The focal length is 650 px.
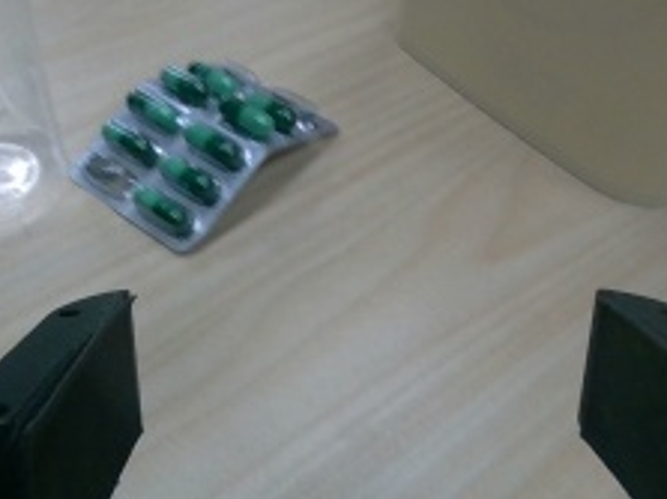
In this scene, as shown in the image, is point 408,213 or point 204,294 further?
point 408,213

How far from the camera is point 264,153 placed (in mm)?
203

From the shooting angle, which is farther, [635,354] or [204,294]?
[204,294]

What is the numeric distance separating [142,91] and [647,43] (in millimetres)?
154

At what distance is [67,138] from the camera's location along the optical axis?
0.23 m

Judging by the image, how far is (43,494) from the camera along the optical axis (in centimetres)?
6.6

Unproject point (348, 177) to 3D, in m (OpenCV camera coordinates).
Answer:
(0.005, -0.024, 0.221)

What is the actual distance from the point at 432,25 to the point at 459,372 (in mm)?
137

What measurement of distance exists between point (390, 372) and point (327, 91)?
0.12 metres

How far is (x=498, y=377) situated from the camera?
17.6 cm

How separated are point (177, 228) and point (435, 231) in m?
0.08

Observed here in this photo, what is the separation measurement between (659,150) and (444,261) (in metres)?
0.07

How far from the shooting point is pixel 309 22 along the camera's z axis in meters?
0.28

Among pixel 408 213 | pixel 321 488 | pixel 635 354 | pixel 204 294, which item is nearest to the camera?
pixel 635 354

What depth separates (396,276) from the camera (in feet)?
0.64

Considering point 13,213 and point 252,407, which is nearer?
point 252,407

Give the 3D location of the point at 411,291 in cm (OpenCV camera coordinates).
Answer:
(2.3, 1.3, 19.3)

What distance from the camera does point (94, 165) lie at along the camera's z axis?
21.1cm

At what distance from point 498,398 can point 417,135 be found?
0.341ft

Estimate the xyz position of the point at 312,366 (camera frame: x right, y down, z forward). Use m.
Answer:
(-0.006, 0.032, 0.175)

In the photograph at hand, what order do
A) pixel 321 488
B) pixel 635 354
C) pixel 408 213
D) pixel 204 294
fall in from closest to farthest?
pixel 635 354 → pixel 321 488 → pixel 204 294 → pixel 408 213

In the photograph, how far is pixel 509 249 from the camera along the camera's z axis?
20.5 centimetres

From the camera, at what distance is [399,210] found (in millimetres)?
213
